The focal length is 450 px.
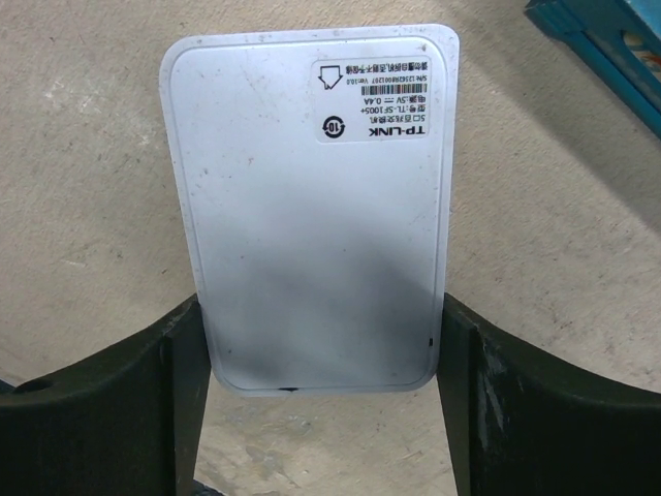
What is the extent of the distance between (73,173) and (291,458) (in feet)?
0.443

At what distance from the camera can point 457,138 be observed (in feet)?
0.428

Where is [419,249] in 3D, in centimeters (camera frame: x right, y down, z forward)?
(2.3, 0.0, 11.5)

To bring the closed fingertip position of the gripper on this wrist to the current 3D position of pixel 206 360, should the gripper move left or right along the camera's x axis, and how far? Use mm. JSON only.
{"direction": "left", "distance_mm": 34}

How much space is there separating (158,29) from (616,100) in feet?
0.418

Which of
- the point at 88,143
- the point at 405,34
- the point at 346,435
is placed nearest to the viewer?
the point at 405,34

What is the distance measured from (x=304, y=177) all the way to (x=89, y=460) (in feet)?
0.230

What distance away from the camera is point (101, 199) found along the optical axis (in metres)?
0.139

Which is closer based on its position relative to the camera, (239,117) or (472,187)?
(239,117)

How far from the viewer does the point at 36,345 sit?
161mm

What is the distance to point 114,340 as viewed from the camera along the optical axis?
6.30 inches

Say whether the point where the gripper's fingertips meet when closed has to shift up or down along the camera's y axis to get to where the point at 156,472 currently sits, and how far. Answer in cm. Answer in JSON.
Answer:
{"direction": "down", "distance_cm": 1.9}

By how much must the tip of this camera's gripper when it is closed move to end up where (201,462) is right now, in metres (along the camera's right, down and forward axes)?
(-0.052, 0.061, 0.037)

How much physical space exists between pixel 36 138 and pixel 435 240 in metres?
0.118

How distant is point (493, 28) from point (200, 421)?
0.134 metres

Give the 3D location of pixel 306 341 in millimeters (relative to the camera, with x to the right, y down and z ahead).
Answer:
(-7, 26, 125)

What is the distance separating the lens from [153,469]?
9.2 centimetres

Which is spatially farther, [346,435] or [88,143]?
[346,435]

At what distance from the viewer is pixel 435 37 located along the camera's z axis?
0.096m

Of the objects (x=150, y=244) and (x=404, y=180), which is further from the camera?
(x=150, y=244)

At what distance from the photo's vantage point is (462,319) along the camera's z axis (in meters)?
0.116

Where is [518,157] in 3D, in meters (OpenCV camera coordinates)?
(0.056, -0.027, 0.132)

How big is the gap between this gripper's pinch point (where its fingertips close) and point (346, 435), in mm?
56

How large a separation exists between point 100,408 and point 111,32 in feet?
0.324

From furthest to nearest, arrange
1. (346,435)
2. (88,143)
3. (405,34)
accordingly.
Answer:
(346,435), (88,143), (405,34)

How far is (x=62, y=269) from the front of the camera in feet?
0.487

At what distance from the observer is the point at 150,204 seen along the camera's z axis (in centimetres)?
13.9
